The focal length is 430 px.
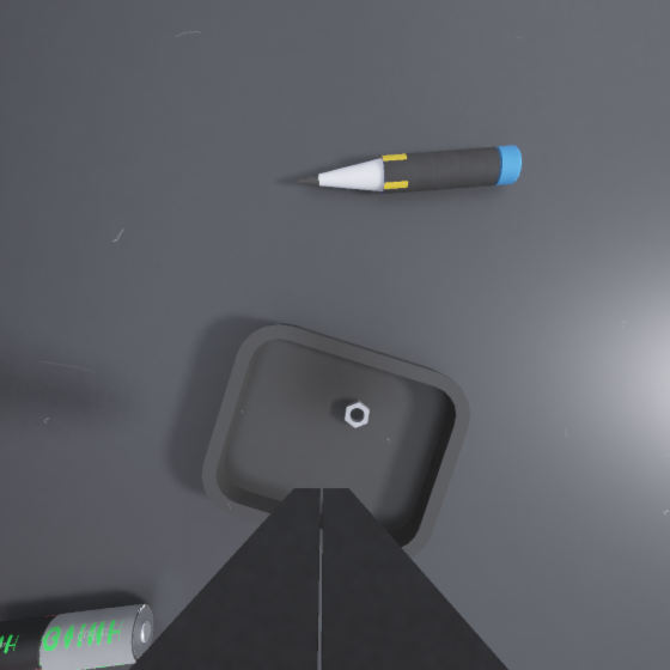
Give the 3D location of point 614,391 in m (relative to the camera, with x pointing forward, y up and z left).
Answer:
(0.191, -0.025, -0.123)

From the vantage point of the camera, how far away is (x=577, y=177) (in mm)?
185

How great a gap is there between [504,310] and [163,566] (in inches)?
7.50

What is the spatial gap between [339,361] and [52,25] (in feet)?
0.610

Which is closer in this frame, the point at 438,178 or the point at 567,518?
the point at 438,178

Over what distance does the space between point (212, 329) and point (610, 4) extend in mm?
218

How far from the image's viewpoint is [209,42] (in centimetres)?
18.2

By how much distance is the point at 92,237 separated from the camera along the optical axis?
0.186 metres

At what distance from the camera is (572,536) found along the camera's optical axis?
19.4 centimetres

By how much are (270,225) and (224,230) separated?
0.020 m

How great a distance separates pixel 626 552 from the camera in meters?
0.195

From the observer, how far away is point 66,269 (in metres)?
0.187

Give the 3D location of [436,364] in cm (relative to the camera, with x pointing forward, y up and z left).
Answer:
(19.0, -1.3, -4.4)

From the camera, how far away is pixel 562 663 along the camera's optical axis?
0.198m

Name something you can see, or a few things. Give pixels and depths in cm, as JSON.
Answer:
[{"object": "battery", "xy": [77, 639], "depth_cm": 17.7}, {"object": "marker", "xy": [427, 171], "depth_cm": 17.1}, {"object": "nut", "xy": [360, 420], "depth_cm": 18.5}, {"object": "tray", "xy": [315, 442], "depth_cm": 18.9}]

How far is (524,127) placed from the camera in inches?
7.24
